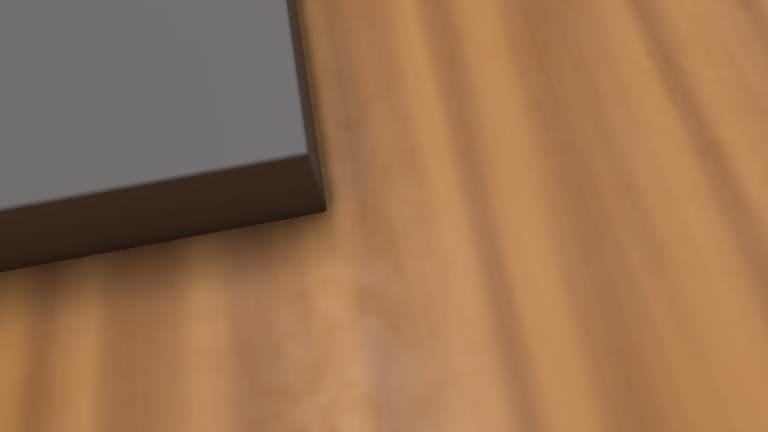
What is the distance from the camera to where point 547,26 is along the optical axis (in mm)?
299

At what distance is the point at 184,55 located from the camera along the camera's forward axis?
0.785 feet

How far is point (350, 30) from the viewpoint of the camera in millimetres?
306

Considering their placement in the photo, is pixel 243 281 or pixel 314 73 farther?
pixel 314 73

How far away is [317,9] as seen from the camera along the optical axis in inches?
12.35

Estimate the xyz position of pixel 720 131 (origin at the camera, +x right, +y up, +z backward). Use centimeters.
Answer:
(15.4, 3.9, -26.6)

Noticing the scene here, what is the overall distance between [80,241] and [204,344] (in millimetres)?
68

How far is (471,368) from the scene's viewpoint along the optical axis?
0.226m

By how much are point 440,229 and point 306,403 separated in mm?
90

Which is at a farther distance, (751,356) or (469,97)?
(469,97)

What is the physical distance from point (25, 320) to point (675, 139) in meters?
0.296

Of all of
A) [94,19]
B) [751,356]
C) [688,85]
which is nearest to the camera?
[751,356]

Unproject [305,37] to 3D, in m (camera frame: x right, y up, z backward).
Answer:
(-0.041, 0.094, -0.306)

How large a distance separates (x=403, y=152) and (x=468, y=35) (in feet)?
0.254

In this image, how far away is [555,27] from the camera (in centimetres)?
29.8

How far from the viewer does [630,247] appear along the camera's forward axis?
0.801 ft

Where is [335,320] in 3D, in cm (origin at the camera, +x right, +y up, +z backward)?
(-2.0, -4.3, -23.8)

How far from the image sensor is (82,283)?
0.252 metres

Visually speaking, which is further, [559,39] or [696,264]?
[559,39]

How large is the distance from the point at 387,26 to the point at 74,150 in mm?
164

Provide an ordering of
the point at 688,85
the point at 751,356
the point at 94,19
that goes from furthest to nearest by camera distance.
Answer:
the point at 688,85 > the point at 94,19 > the point at 751,356

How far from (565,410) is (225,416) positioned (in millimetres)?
129

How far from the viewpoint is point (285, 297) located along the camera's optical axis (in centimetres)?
24.4
